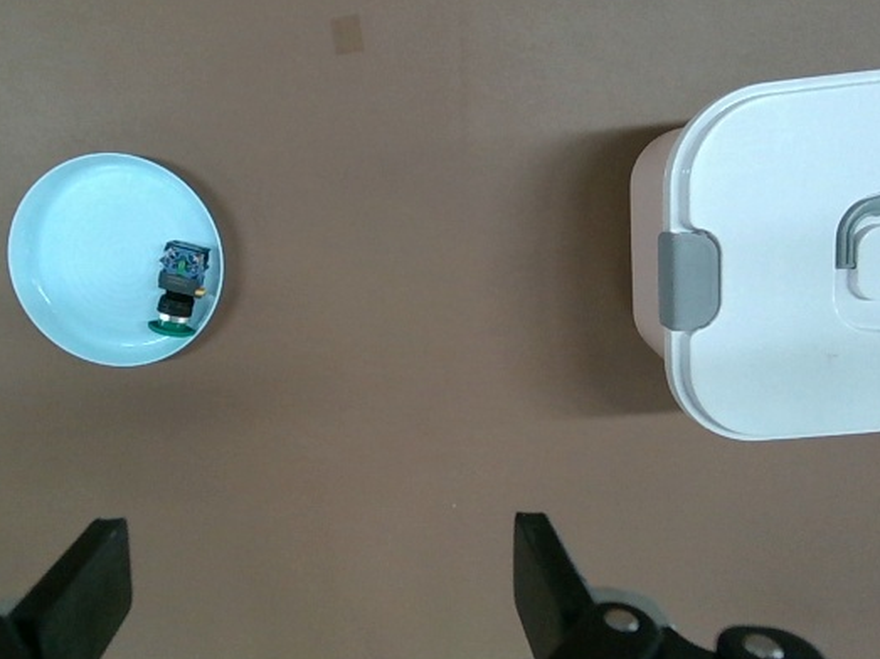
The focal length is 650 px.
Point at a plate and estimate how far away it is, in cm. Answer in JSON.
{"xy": [95, 224], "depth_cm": 56.9}
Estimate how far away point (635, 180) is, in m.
0.526
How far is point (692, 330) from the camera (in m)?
0.422
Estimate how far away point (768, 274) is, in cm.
41.6
